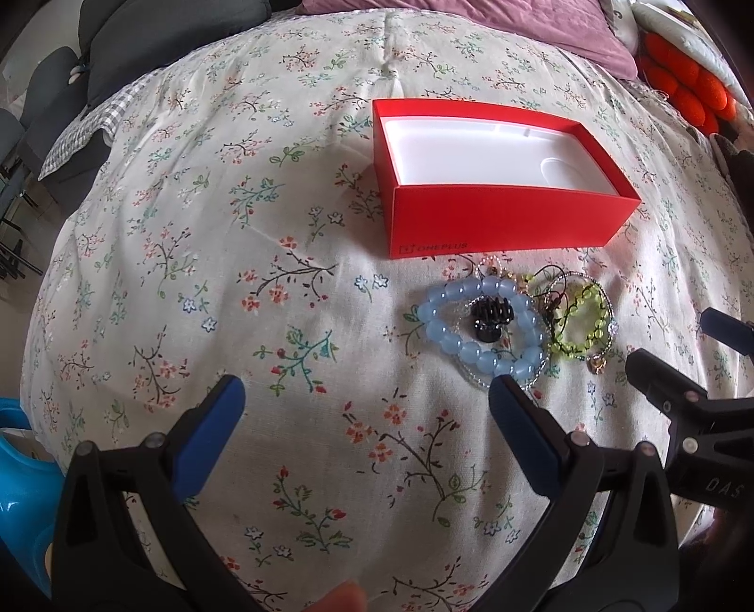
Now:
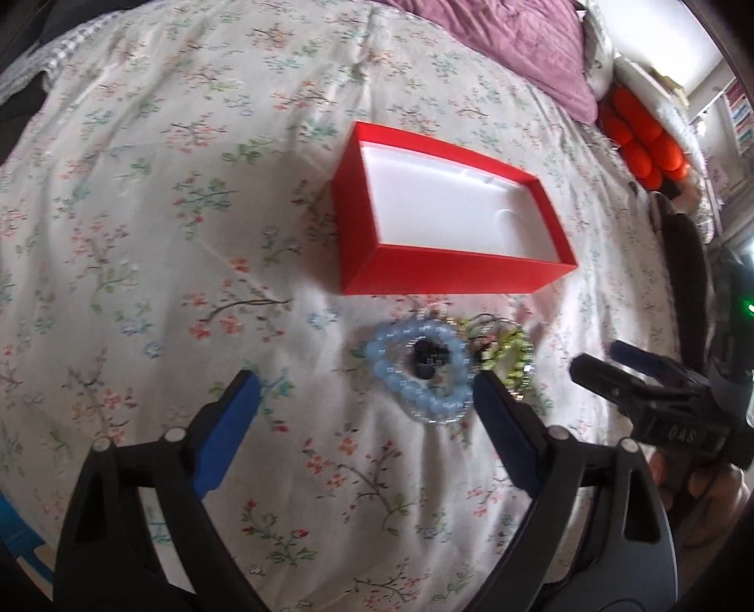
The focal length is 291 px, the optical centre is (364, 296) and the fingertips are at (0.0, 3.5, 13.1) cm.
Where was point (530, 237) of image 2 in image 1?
[584, 181]
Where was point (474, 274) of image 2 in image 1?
[523, 218]
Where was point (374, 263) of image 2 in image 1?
[401, 209]
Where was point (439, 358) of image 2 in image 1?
[502, 317]
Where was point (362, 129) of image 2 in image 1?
[381, 104]
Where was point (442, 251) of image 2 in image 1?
[471, 188]
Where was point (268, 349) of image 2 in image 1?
[313, 314]
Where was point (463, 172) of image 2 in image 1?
[496, 128]
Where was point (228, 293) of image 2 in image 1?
[277, 266]
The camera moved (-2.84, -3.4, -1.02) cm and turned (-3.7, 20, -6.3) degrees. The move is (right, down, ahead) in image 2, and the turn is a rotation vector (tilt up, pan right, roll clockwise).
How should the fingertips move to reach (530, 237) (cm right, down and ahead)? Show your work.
Same point in image 1: (584, 181)
Lens distortion: too large to triangulate
Depth ≈ 22.1 cm
Right of the camera ≈ 14.6 cm
Down from the camera ≈ -5.2 cm
From the fingertips = (right, down, depth) − fingertips = (14.6, -5.2, 22.1) − (0.0, 3.5, 13.1) = (14.6, -8.7, 9.0) cm
Between the fingers? no
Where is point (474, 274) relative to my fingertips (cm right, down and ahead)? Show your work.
Same point in image 1: (523, 218)
Lens distortion: too large to triangulate
Depth ≈ 17.9 cm
Right of the camera ≈ 7.1 cm
Down from the camera ≈ -1.4 cm
From the fingertips = (right, down, depth) − fingertips = (7.1, -1.4, 17.9) − (0.0, 3.5, 13.1) = (7.1, -4.9, 4.8) cm
Between the fingers? no
